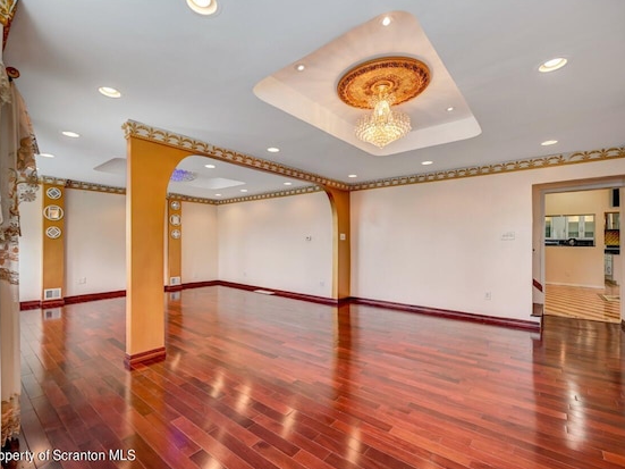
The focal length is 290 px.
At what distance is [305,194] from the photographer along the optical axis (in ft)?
23.0

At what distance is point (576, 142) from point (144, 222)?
17.9ft

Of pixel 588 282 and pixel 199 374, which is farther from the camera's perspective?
pixel 588 282

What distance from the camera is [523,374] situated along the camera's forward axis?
118 inches

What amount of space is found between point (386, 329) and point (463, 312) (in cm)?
169

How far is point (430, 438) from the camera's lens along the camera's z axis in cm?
199

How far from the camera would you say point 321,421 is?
7.03ft

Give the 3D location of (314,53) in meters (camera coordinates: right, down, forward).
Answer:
(0.01, -1.43, 2.27)

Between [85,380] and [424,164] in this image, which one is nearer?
[85,380]

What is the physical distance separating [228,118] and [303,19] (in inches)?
60.3

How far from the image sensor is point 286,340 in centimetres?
392

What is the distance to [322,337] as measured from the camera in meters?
4.03

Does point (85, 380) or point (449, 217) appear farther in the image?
point (449, 217)

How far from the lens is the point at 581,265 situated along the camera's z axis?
8.50 m

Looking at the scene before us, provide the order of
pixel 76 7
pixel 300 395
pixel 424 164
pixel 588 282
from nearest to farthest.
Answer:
pixel 76 7 → pixel 300 395 → pixel 424 164 → pixel 588 282

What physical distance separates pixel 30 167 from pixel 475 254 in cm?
581

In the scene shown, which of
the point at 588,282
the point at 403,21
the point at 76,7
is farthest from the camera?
the point at 588,282

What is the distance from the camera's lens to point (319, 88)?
2.81m

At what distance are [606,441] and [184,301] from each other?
645 centimetres

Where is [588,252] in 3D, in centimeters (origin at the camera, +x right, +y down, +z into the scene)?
(780, 52, 844)

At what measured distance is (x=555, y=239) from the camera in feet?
29.6

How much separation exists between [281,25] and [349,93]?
1.28 m

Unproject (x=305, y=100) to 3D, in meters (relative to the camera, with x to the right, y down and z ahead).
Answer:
(-0.08, -1.40, 3.00)
